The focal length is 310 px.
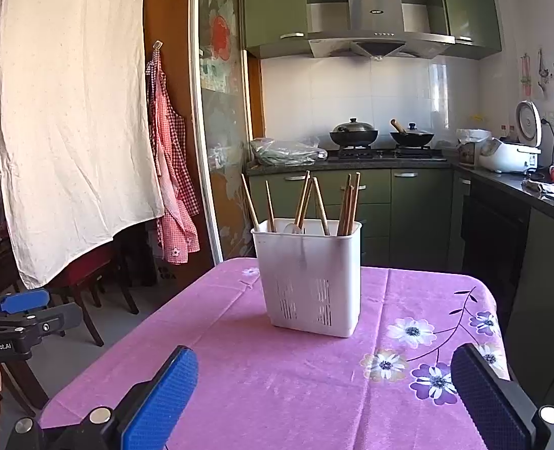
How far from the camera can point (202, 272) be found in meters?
1.559

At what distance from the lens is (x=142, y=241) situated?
228.8 centimetres

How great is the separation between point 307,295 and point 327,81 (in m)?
2.141

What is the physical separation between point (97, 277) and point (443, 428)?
77.72 inches

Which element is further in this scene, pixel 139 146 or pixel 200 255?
pixel 200 255

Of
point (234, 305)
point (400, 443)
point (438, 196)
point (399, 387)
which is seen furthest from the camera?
point (438, 196)

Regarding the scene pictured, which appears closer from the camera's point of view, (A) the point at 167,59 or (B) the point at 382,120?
(A) the point at 167,59

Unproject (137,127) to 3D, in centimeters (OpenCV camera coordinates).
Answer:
(-65.5, -46.4, 131.1)

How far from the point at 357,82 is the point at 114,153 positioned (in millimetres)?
1751

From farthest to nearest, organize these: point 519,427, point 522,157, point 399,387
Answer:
point 522,157 > point 399,387 > point 519,427

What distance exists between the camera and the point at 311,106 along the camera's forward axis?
2.253 metres

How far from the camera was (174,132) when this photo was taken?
138.2cm

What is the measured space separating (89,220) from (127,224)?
0.916 feet

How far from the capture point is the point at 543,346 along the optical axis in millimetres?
708

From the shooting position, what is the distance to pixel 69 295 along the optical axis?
4.979ft

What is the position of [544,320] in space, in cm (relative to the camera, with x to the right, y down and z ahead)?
(88.6, 29.6, 72.4)

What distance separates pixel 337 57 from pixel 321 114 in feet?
1.578

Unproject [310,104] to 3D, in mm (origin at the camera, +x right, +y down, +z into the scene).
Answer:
(227, -918, 2250)

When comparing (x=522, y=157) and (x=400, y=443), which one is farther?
(x=522, y=157)

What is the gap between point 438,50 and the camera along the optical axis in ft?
5.615

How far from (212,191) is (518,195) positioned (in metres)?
1.343

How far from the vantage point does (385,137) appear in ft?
7.216

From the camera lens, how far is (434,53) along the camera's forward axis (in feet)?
5.908
